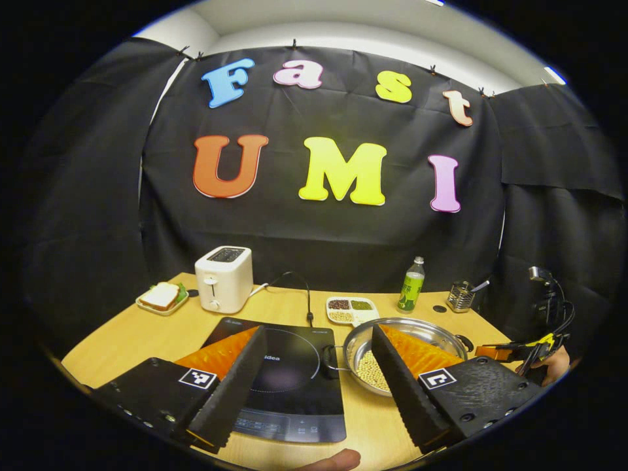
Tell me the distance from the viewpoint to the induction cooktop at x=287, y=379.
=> ~27.5cm
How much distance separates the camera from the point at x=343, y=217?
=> ~86.5cm
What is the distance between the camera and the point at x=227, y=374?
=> ~7.4cm
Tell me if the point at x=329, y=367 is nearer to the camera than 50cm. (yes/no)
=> yes
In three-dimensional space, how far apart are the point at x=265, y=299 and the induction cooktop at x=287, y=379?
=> ~39.7cm
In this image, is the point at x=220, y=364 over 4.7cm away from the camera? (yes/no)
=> yes
